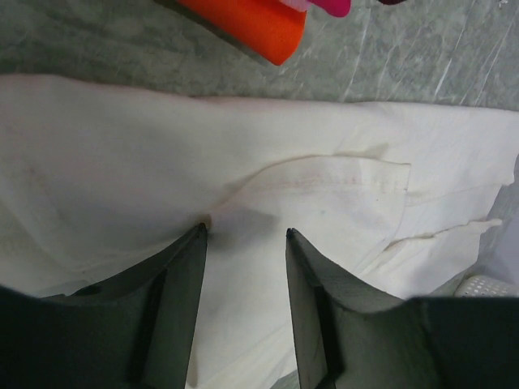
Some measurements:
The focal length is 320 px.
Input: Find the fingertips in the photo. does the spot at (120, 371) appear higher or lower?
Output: lower
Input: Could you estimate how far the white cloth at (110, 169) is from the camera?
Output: 12.1 centimetres
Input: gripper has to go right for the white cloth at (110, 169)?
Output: no
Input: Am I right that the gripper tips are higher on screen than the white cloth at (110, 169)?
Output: no
